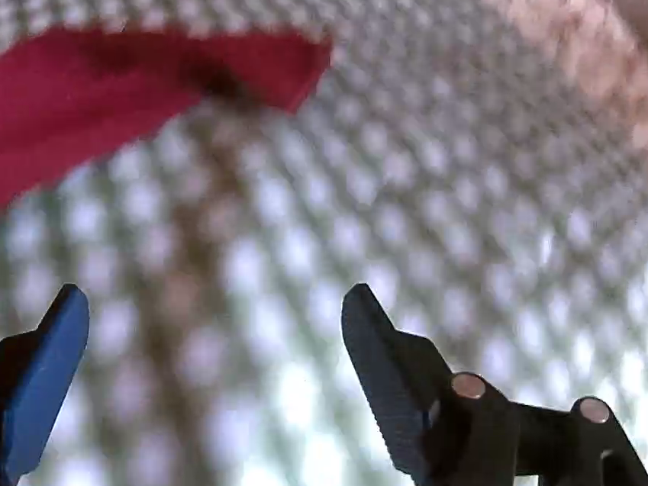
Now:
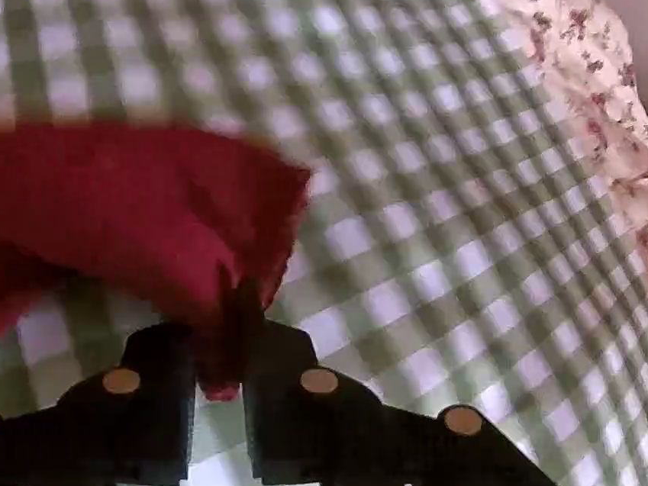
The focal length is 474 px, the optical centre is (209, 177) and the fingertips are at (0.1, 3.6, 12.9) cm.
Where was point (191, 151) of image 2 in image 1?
[255, 44]
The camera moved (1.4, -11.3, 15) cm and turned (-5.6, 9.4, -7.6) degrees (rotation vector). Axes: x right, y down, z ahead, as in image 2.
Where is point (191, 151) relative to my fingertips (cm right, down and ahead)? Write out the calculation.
Match in image 1: (255, 44)
Lens distortion: small
Without the rotation = (255, 44) rotated by (5.6, -9.4, 7.6) degrees = (198, -4)
Disparity in y = -4 - 151 = -155 px
Pixels from centre = -4 - 177 = -181 px
Depth = (focal length · move down - pixels from centre · move ahead) / disparity = (474 · (-11.3) - (-181) · 15) / (-155) = (-5356.2 - (-2715)) / (-155) = -2641.2 / (-155) = 17.0 cm
Right of the camera = (x - centre x) · depth / focal length = (191 - 209) · 17.0 / 474 = -0.6 cm
Down from the camera = (y - centre y) · depth / focal length = (151 - 177) · 17.0 / 474 = -0.9 cm
From the fingertips = (right, down, depth) - fingertips = (-0.6, -0.9, 17.0) - (0.1, 3.6, 12.9) = (-0.7, -4.5, 4.1) cm
Would closing now pinch that exact spot? no
